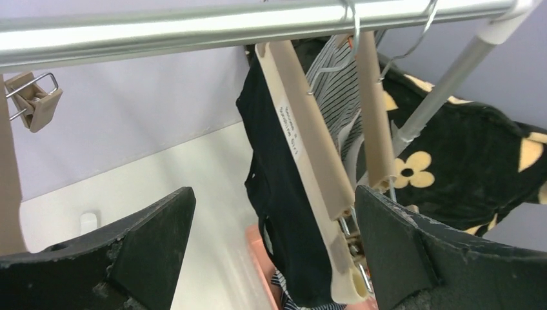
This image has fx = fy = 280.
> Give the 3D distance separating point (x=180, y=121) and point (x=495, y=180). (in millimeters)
683
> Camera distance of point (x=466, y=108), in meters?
0.536
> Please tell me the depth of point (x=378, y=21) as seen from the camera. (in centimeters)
16.6
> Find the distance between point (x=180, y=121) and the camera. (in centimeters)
66.1
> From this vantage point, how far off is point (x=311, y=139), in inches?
8.8
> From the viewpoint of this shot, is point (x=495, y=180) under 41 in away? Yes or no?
Yes
